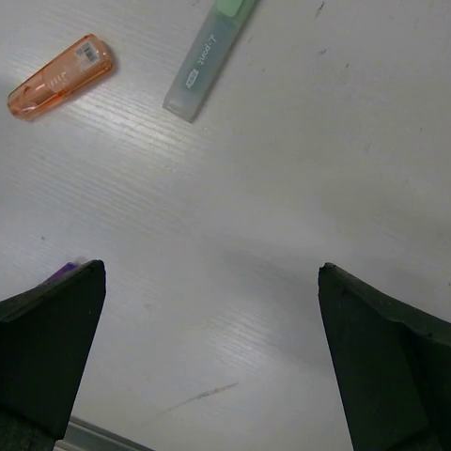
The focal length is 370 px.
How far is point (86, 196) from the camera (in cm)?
28.4
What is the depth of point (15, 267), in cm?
29.6
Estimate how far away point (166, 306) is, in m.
0.292
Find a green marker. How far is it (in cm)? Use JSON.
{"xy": [217, 37], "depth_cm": 25.6}
